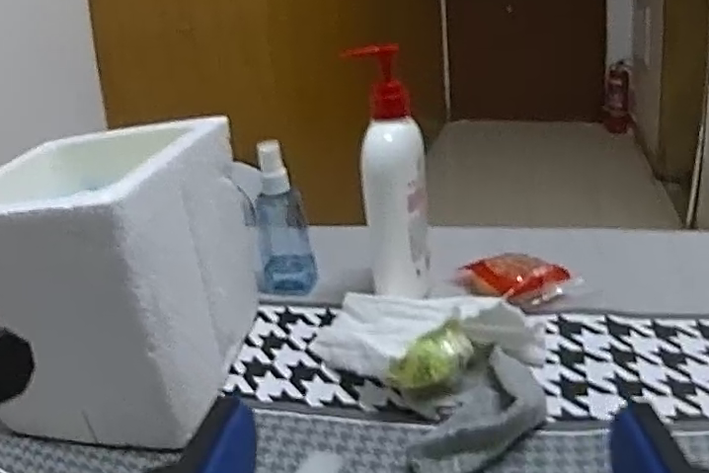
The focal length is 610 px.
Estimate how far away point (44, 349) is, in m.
0.30
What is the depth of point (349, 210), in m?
2.07
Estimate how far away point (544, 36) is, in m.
3.63
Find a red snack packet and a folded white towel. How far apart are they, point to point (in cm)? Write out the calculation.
Red snack packet: pixel (515, 275), depth ≈ 45.7 cm
Folded white towel: pixel (402, 330), depth ≈ 36.1 cm
Difference across the image ≈ 8.6 cm
Depth difference = 45.7 - 36.1 = 9.6 cm
Straight-line distance = sqrt(difference across the image^2 + depth difference^2) = sqrt(8.6^2 + 9.6^2) = 12.9 cm
